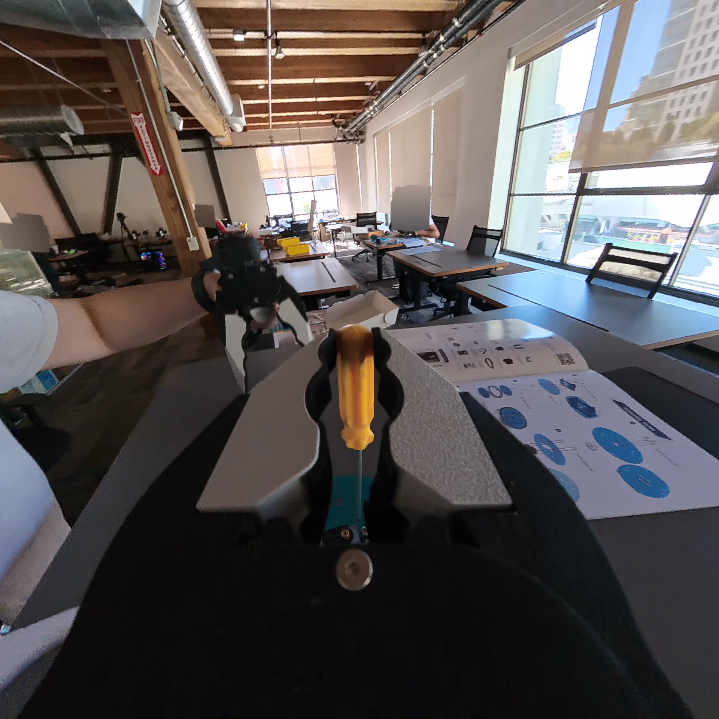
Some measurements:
[request] Based on this photo, what's the distance between the point at x=316, y=61 and the point at x=234, y=77 in meters?
[reply] ~1.32 m.
[request] What's the depth to the point at x=711, y=370 in meters?
[reply] ~2.17 m.
[request] Has the point at x=316, y=300 got more than 1 m of space between it and the camera? True or false?
[reply] True.
[request] Depth reading at the point at x=401, y=243 in meters?
[reply] ~3.96 m.
[request] How far away from the viewer does the point at x=610, y=523 sit in meters?
[reply] ~0.24 m.
[request] I want to know how far the point at x=401, y=243 is from the point at x=610, y=523. (Unit: meters)
[reply] ~4.08 m.
[request] please estimate depth for the point at x=316, y=61
(Unit: meters)
[reply] ~4.57 m.
